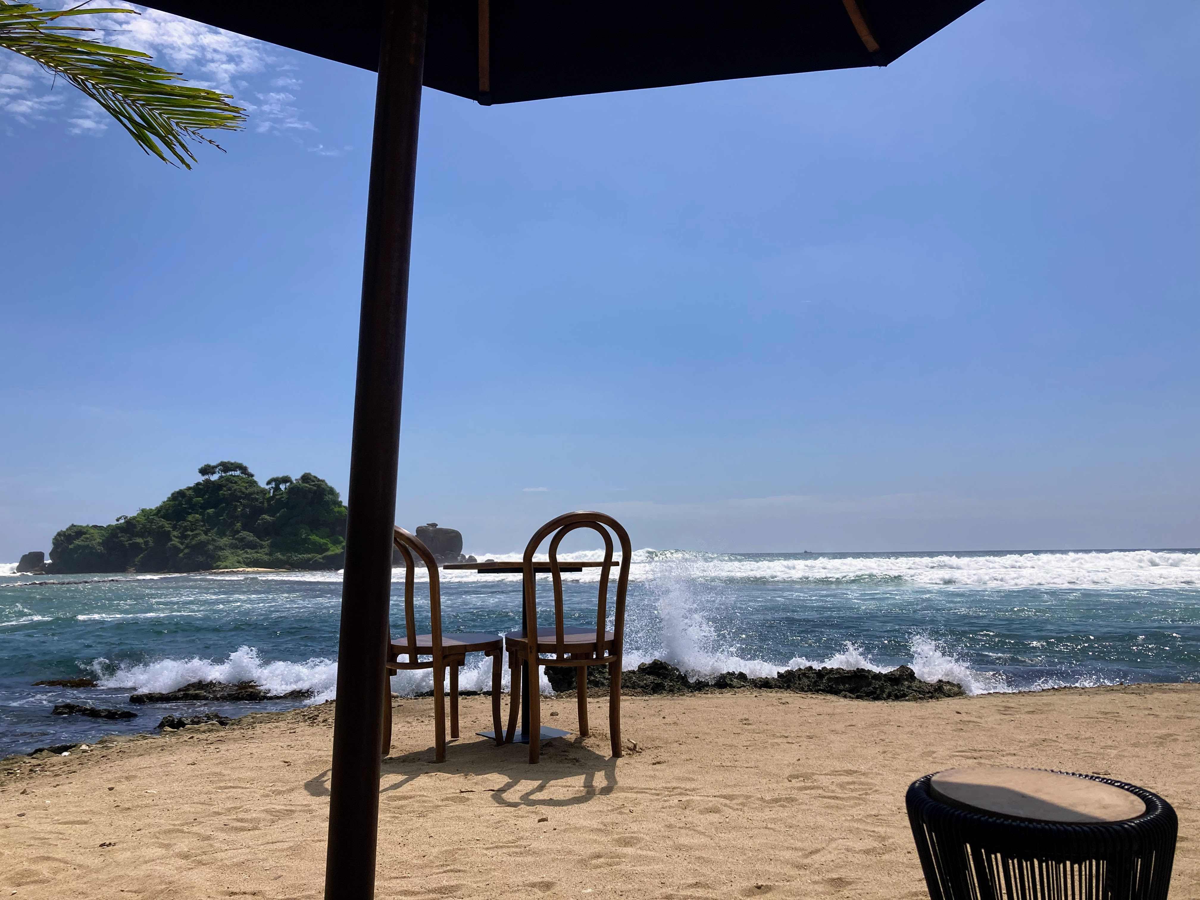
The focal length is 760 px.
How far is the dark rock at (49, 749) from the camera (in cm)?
509.8
